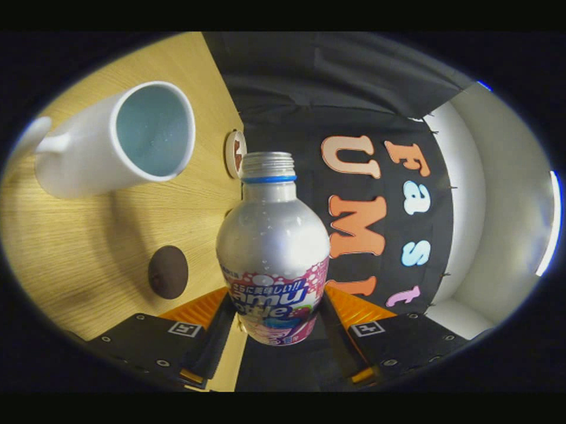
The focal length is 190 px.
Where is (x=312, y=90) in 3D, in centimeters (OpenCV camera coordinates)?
(13.6, -60.2, 67.1)

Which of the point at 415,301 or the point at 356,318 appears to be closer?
the point at 356,318

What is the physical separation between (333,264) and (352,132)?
2.330ft

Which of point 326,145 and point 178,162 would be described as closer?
point 178,162

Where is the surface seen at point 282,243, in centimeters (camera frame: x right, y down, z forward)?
(0.0, 1.6, 8.6)

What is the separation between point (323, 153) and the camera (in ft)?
2.656

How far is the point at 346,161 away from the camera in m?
0.811

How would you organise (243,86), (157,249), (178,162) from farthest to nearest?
(243,86)
(157,249)
(178,162)

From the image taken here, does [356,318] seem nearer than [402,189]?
Yes

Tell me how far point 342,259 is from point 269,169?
2.676 ft

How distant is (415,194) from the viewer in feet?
2.650

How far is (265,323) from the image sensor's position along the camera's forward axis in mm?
100

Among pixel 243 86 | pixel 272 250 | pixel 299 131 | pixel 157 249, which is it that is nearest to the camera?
pixel 272 250

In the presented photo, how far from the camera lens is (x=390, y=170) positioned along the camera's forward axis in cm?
80.7

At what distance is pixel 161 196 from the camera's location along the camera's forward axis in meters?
0.241

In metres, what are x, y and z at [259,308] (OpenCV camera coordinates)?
(-0.013, 0.062, 0.094)

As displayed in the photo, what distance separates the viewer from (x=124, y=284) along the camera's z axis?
0.490 ft

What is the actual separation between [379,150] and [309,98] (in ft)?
1.389

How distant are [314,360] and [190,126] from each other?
49.73 inches

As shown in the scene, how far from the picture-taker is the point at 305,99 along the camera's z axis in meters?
0.713

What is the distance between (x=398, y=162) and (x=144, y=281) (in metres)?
1.048

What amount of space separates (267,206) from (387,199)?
874 mm

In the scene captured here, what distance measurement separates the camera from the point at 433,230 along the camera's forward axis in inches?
31.91
